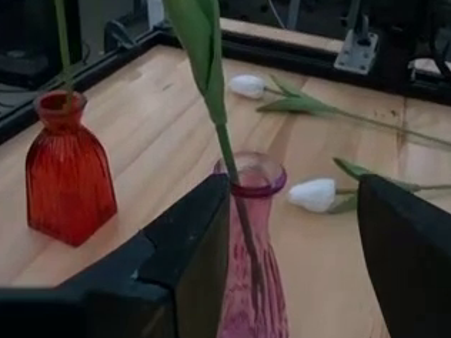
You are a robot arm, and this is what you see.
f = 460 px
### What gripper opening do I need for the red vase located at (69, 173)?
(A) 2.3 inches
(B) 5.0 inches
A

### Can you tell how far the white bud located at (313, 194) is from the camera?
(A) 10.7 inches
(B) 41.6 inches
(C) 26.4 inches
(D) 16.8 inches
D

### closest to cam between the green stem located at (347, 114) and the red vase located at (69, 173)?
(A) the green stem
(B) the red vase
B

